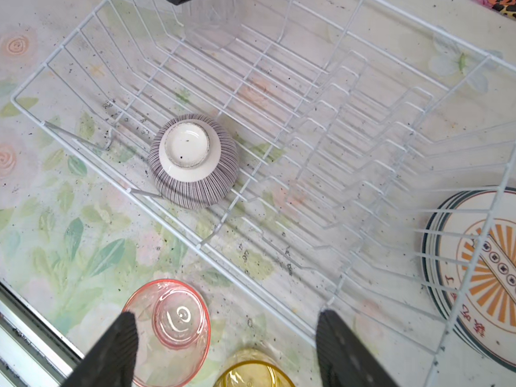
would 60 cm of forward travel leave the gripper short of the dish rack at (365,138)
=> no
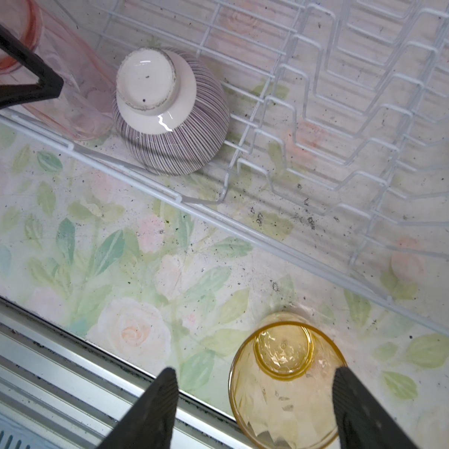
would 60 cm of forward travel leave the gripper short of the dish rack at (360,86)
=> no
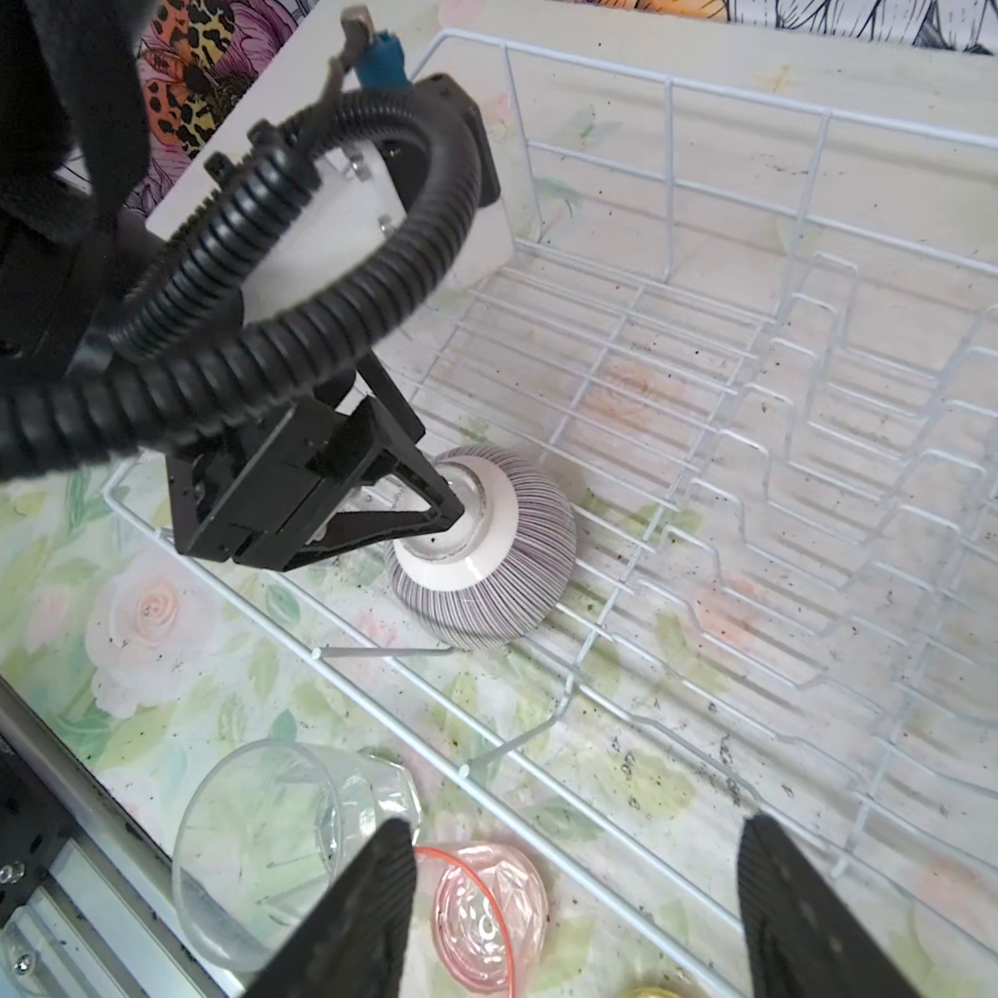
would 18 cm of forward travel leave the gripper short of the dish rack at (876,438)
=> yes
